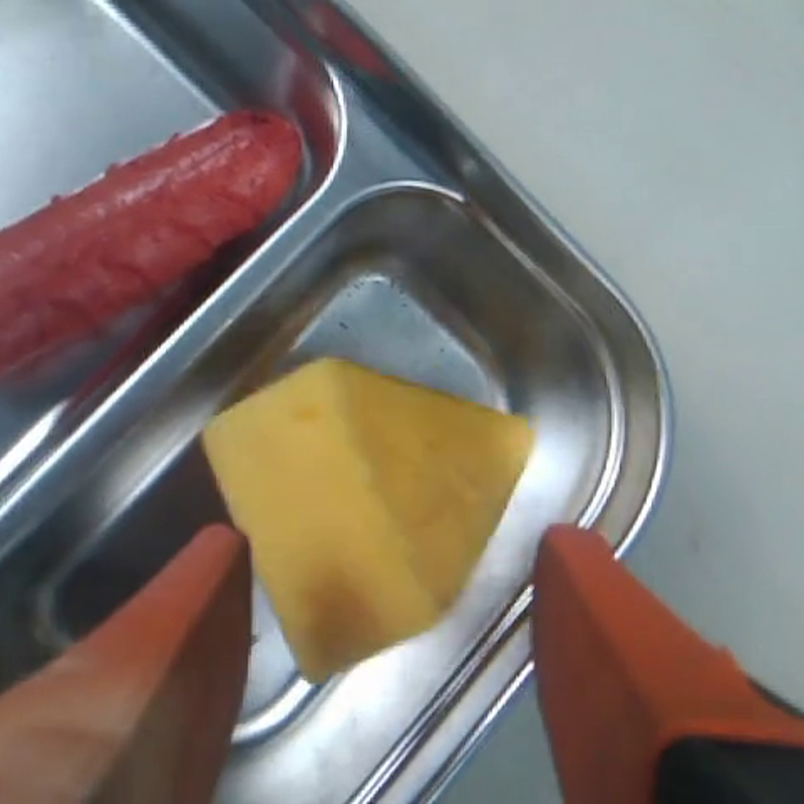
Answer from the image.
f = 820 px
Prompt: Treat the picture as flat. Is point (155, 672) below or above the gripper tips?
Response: below

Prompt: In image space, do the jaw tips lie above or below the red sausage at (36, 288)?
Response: below

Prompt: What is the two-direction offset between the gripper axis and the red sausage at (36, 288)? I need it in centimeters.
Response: left 7.6 cm, up 2.6 cm

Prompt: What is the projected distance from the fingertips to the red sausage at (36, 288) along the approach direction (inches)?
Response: 2.7 in

